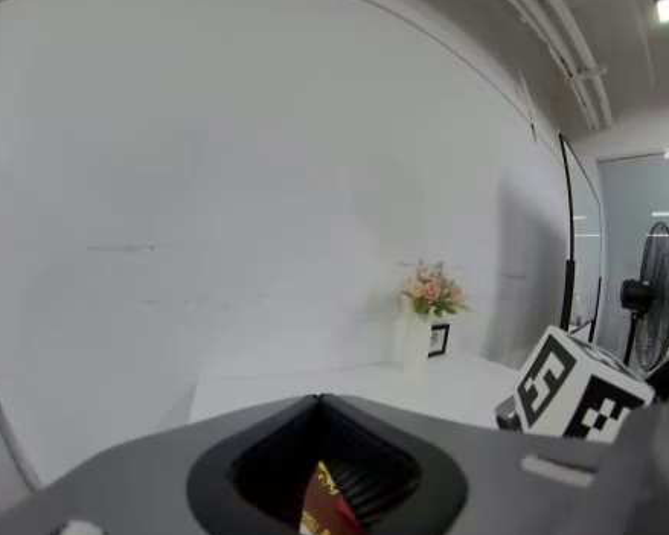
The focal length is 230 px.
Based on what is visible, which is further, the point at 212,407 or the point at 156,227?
the point at 156,227

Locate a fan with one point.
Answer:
[656,302]

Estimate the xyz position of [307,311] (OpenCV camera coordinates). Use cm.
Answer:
(-6.8, 11.0, 55.9)

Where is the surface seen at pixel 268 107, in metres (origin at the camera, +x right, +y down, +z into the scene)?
(-0.156, -0.411, 0.508)

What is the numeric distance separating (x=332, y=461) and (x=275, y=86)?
28.79 inches

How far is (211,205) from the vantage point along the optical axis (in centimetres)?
45.9

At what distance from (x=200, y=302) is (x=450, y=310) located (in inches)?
23.62

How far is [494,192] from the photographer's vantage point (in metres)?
0.939

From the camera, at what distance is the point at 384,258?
2.164 ft

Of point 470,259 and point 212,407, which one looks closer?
point 212,407

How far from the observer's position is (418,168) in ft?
2.352

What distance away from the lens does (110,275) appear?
0.360 metres

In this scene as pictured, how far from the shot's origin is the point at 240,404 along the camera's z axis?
0.373m

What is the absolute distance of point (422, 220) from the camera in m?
0.725

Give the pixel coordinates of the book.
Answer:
[329, 526]

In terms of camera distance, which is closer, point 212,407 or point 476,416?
point 212,407

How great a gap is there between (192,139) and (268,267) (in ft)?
1.157

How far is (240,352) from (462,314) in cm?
80.3

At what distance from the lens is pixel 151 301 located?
1.317 ft
